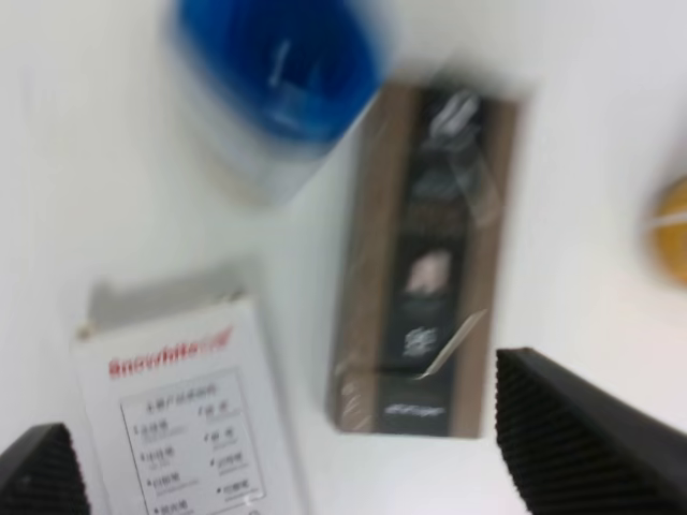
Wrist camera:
Please tell me the depth of the surface at (586, 219) as seen from the camera. In centimeters, please. Reply in plain English. Estimated at 36.5 centimetres.
the depth at the surface at (398, 101) (centimeters)? Reply in plain English. Depth: 31.8 centimetres.
Camera distance of the surface at (130, 27) (centimeters)? Reply in plain English. Close to 31.2 centimetres.
The surface at (586, 219) from the surface at (130, 27), distance (centimeters)? Reply in plain English. Roughly 25.9 centimetres.
Could you work out the distance between the surface at (398, 101) and the surface at (547, 182) (centimeters)? Reply in plain English. About 10.1 centimetres, straight-line.
What's the z-distance of the surface at (668, 164) from the camera (centimeters)? Reply in plain English. The depth is 38.7 centimetres.
Estimate, in the real 3D scene, the distance from the surface at (668, 164) to the surface at (678, 140). In centimeters, please. Reply in plain English. The distance is about 1.8 centimetres.
